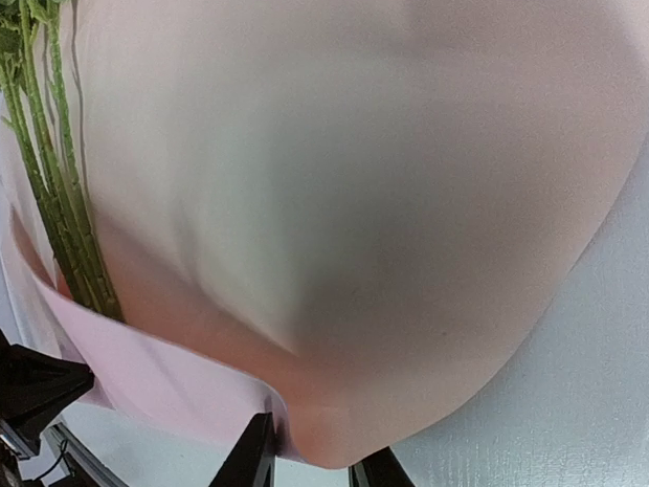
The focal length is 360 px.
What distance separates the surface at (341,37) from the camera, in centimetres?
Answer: I'd say 8 cm.
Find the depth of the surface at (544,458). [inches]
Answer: It's 3 in away.
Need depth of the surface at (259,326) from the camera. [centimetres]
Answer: Approximately 11 cm.
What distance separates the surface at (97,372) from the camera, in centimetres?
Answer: Depth: 20 cm.
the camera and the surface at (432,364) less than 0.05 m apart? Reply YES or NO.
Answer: NO.
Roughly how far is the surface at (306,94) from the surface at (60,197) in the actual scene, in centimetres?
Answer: 17 cm
